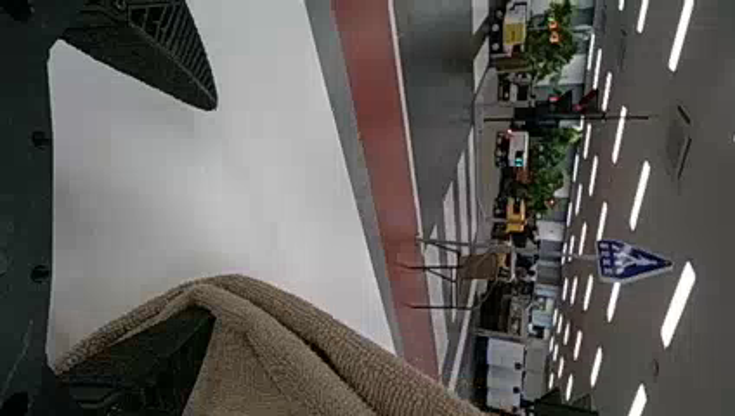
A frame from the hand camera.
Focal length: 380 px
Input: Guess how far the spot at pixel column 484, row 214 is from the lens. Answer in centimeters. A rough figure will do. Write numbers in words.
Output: Seven hundred fifty-three centimetres
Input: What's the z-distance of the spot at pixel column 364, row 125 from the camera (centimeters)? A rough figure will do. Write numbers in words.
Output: Two hundred forty-six centimetres
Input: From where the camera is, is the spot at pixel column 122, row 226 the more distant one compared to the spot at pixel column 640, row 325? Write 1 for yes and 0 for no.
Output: 0
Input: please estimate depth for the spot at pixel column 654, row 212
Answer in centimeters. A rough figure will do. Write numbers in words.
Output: Five hundred eighteen centimetres
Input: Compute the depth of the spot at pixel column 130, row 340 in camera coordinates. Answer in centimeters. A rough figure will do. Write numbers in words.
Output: Fifteen centimetres
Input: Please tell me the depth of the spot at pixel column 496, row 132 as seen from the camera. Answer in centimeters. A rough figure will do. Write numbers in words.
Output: Eight hundred twenty-four centimetres
